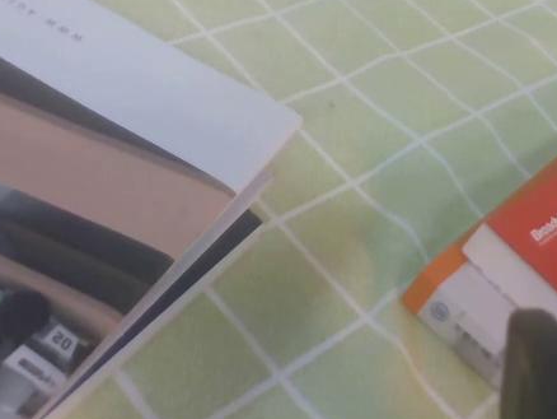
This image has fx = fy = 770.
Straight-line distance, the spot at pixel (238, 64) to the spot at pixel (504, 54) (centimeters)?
15.0
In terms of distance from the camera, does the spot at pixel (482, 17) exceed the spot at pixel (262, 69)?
Yes
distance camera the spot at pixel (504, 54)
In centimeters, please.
39.7
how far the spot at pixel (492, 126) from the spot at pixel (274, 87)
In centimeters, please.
10.5
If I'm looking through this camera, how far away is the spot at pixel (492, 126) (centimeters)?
35.4
